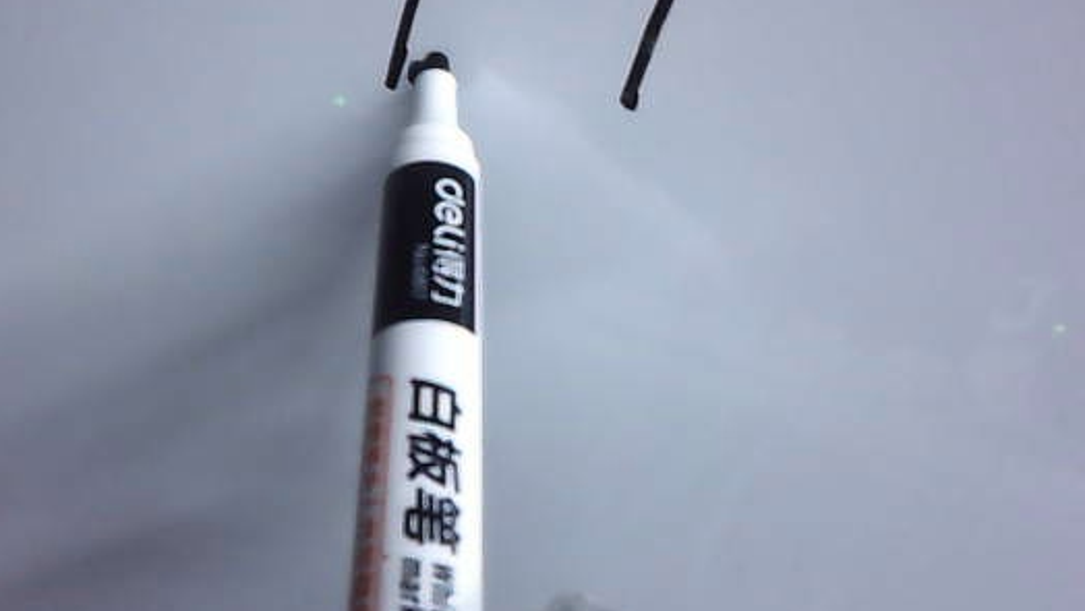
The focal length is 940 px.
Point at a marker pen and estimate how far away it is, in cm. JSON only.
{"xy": [417, 574], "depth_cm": 9.9}
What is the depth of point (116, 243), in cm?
19.6
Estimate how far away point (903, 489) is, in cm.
16.0
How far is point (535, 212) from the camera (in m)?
0.167
